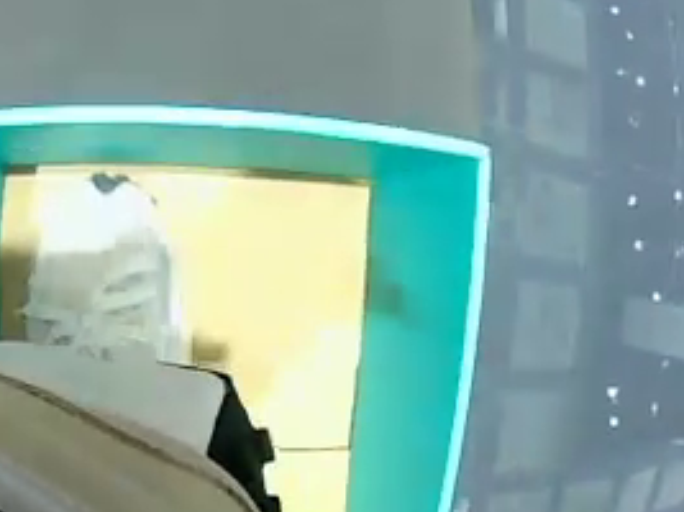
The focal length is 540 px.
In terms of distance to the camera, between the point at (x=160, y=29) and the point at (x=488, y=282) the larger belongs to the point at (x=488, y=282).
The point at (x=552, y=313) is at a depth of 482 mm.
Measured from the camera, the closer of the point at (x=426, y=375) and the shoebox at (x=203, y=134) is the shoebox at (x=203, y=134).
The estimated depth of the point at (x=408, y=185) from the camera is 359 mm.
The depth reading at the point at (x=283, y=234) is 392 mm.
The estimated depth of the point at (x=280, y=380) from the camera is 393 mm.
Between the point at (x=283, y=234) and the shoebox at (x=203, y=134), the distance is 134 mm.
